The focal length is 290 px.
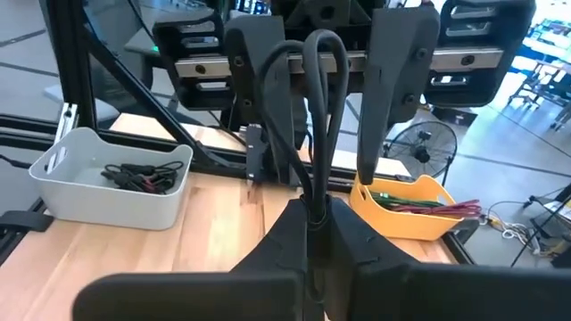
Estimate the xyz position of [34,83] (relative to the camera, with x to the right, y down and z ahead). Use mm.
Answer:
(-1927, -611, 2217)

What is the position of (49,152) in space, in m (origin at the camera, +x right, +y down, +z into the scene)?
(-0.332, -0.014, 0.407)

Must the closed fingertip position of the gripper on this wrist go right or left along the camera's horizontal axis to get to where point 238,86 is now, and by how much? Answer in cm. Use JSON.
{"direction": "left", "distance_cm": 3.5}

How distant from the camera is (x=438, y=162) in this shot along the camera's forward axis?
2.249m

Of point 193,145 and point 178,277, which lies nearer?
point 178,277

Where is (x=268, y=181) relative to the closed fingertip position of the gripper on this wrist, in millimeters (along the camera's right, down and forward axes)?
(-38, 20, 469)

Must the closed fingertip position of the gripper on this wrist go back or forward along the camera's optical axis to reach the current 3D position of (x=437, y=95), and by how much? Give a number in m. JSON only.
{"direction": "forward", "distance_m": 0.054}

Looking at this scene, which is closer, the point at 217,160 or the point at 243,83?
the point at 243,83

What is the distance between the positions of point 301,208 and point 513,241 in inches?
106.92

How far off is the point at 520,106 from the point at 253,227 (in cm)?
616.2

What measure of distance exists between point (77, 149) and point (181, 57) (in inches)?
15.92

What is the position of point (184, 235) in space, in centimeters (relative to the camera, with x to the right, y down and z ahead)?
(-15.2, 11.4, 44.6)

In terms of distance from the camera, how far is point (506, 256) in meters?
1.963

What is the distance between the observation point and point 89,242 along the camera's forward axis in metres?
0.398

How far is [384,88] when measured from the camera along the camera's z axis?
13.6cm

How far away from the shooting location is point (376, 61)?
0.135m

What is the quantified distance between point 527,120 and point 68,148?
245.89 inches

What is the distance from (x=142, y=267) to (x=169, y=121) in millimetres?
247

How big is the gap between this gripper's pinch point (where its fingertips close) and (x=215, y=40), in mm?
117

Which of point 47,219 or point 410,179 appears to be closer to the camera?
point 47,219

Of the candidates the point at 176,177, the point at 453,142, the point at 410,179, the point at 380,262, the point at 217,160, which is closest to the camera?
the point at 380,262

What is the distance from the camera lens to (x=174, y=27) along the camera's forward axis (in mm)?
162

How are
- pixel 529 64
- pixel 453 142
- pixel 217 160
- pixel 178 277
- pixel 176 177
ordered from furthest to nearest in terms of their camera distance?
pixel 529 64 > pixel 453 142 > pixel 217 160 > pixel 176 177 > pixel 178 277

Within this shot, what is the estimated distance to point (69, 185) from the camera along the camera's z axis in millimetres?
371

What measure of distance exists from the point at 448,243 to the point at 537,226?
7.843ft

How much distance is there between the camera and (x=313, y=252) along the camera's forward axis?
0.306ft

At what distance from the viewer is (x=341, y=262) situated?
7.1 cm
